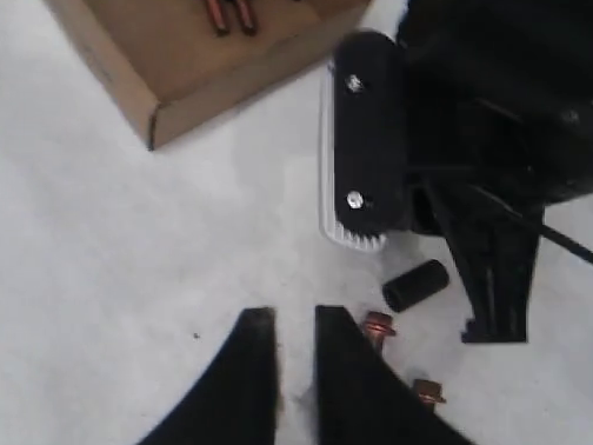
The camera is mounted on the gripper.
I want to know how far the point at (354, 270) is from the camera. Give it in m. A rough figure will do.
Approx. 0.33 m.
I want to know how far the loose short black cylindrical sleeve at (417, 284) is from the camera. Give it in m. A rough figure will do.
Approx. 0.33 m.
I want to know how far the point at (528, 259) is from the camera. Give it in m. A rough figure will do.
Approx. 0.22 m.
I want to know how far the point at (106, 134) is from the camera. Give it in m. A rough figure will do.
Approx. 0.31 m.
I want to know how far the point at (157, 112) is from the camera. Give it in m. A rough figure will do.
Approx. 0.28 m.
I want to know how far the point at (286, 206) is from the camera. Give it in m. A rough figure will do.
Approx. 0.33 m.
